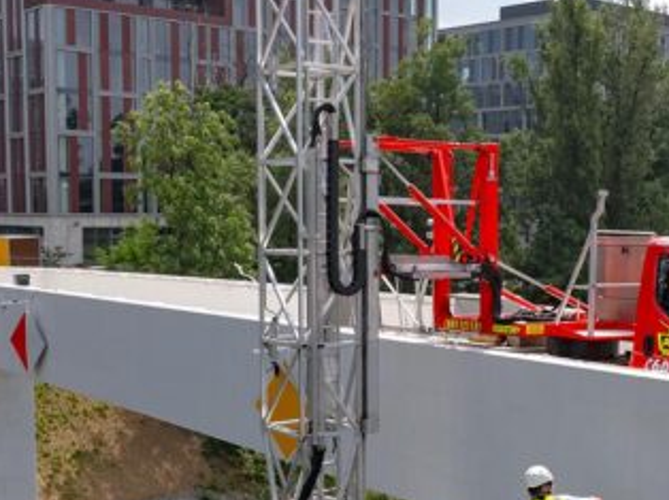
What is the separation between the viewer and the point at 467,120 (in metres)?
46.0

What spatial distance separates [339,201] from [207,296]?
13741mm

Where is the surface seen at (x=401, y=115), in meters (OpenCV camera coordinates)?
(2.62, -5.12, 43.99)

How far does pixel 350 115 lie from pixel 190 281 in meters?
14.1

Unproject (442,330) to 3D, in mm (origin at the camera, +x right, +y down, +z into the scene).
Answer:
(1292, 971, 13605)

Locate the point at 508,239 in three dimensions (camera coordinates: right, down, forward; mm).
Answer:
(6482, -421, 42155)

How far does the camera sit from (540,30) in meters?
42.4

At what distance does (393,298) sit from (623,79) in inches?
963

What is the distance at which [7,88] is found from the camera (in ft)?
224

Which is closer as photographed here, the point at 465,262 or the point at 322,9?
the point at 322,9

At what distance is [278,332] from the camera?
36.7ft

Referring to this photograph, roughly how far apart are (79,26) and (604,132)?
34.1 m

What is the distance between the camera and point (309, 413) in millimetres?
10664

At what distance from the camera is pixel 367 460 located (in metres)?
11.6

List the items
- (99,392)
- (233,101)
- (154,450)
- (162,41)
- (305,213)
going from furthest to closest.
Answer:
(162,41), (233,101), (154,450), (99,392), (305,213)

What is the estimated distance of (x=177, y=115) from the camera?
3838cm

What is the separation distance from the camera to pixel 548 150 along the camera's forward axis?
41.5m

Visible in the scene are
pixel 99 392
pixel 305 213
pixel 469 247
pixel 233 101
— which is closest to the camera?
pixel 305 213

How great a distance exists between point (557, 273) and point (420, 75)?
30.1ft

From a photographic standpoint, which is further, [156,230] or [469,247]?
[156,230]

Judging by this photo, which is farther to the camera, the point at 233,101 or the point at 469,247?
the point at 233,101

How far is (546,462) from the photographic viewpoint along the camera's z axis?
956 centimetres

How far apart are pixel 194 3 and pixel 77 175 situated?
1469 centimetres
